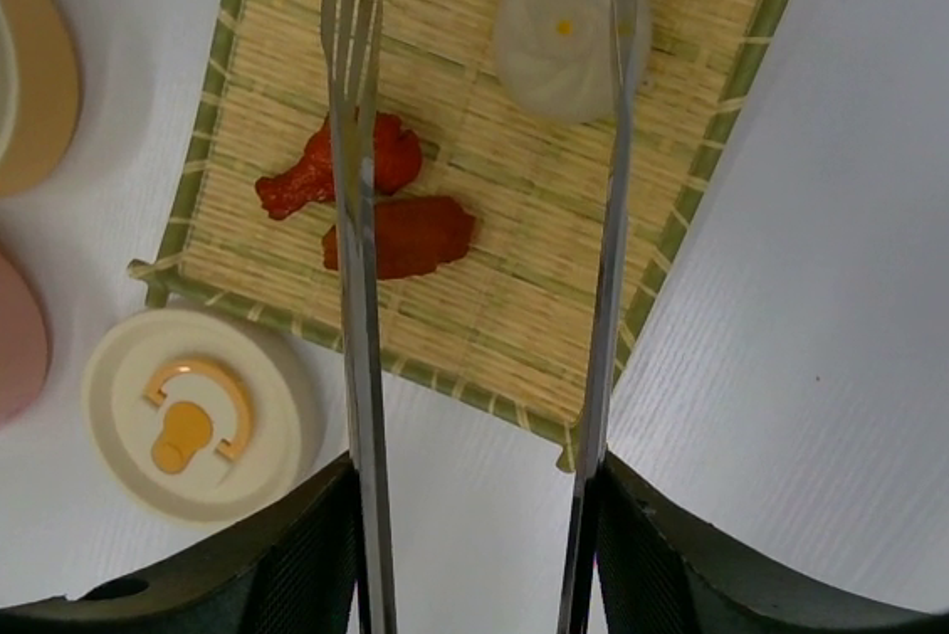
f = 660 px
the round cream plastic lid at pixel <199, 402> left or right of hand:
left
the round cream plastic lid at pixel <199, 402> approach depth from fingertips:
107mm
